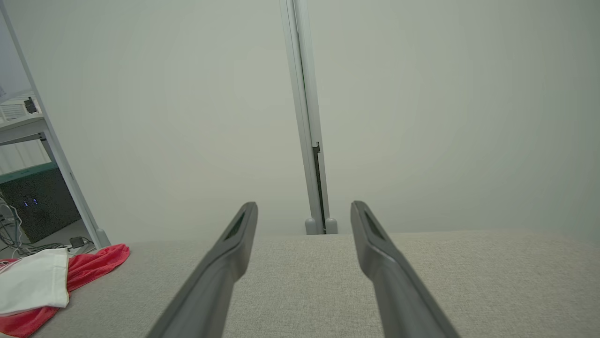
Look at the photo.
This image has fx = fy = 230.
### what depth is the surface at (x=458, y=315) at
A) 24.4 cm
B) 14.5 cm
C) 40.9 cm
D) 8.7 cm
A) 24.4 cm

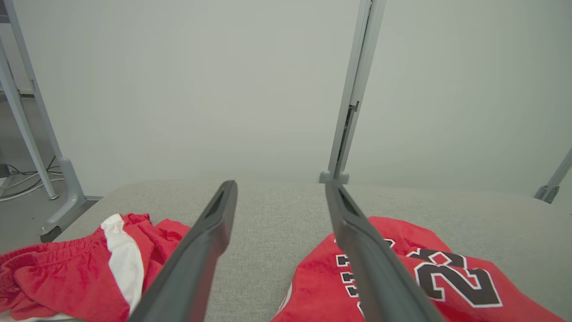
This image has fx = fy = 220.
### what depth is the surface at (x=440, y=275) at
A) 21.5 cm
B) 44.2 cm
A) 21.5 cm

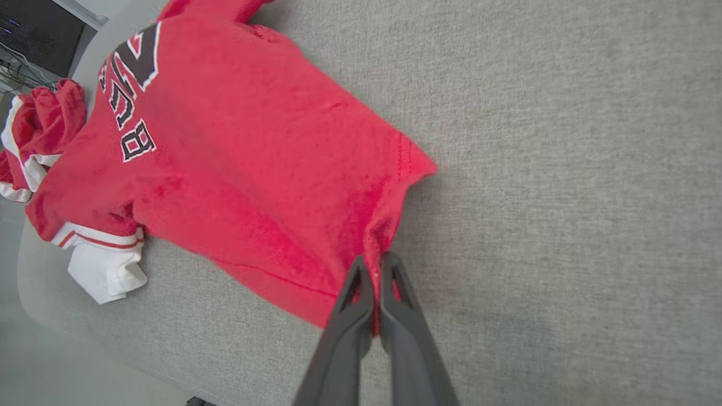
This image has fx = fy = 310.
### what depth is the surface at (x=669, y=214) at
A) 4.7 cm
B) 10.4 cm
B) 10.4 cm

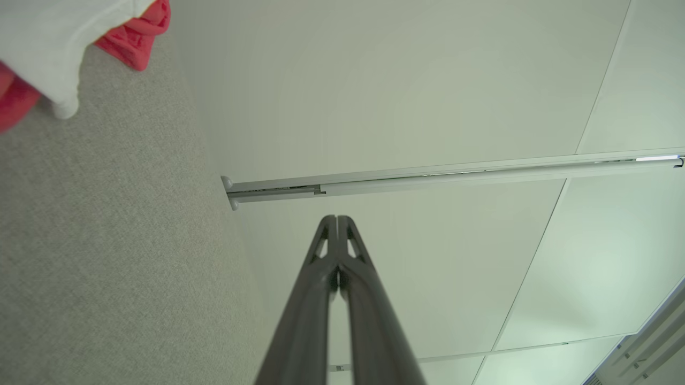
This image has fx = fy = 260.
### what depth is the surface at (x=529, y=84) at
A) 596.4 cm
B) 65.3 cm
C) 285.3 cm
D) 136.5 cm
B) 65.3 cm

